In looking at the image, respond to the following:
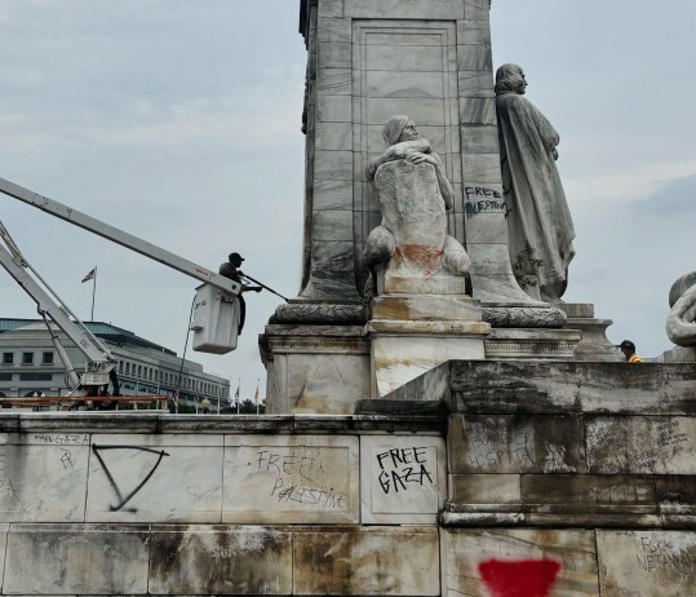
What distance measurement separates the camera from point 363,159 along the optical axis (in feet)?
40.3

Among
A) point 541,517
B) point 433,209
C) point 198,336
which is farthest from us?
point 198,336

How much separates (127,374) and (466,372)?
2933 inches

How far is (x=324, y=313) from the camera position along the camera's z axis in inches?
445

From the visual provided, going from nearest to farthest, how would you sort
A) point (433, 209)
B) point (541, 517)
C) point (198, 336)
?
1. point (541, 517)
2. point (433, 209)
3. point (198, 336)

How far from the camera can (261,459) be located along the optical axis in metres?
6.67

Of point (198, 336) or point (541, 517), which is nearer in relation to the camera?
point (541, 517)

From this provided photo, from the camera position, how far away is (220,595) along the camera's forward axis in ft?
20.9

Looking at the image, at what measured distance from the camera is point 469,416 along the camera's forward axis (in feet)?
21.1

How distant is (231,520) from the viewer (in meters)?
6.56

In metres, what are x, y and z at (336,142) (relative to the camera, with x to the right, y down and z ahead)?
(-0.17, -2.26, 12.25)

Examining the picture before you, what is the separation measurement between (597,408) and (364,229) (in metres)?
6.17

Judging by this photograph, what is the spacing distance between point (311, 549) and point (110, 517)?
1557 millimetres

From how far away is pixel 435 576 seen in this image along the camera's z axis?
6.48 m

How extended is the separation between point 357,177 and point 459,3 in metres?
3.23

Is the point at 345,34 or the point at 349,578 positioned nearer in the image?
the point at 349,578

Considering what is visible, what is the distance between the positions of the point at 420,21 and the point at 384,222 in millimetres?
3672

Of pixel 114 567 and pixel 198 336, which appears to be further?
pixel 198 336

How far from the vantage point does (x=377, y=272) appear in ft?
36.1

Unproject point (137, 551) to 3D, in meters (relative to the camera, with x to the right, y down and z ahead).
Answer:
(-1.57, 1.88, 6.40)

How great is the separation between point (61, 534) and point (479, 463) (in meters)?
3.18

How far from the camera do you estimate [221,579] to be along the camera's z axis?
21.0 ft

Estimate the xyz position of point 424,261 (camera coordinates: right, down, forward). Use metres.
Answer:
(0.96, -0.47, 10.78)
